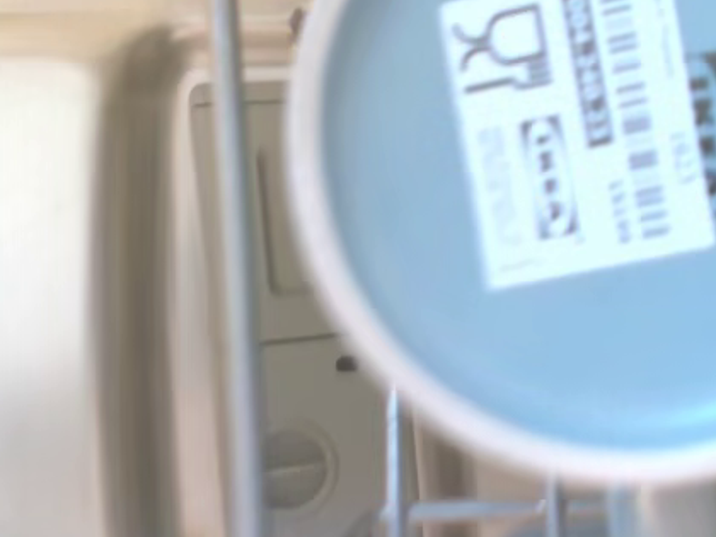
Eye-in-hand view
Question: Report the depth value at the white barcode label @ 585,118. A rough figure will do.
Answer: 11 centimeters.

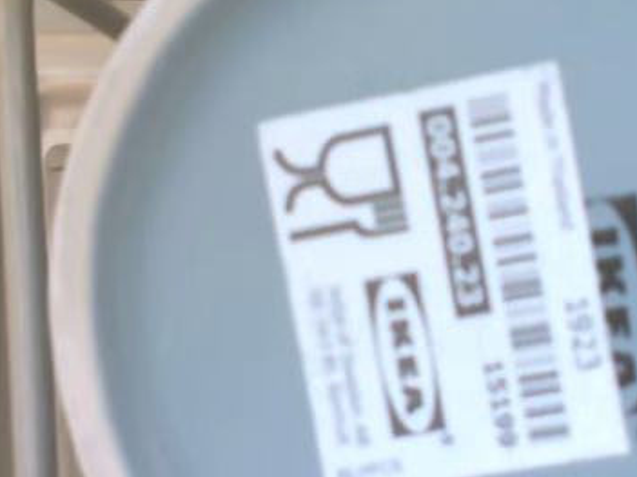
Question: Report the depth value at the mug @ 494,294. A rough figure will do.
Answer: 9 centimeters.

